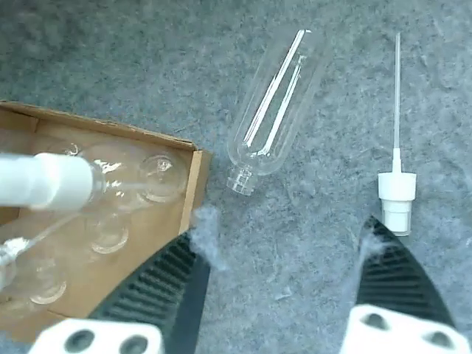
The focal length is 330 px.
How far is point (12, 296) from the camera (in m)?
0.26
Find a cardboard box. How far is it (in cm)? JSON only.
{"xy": [156, 225], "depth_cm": 25.3}
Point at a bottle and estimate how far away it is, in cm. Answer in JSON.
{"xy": [292, 66], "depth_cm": 23.9}
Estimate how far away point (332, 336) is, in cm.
23.8
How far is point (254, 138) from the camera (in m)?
0.24
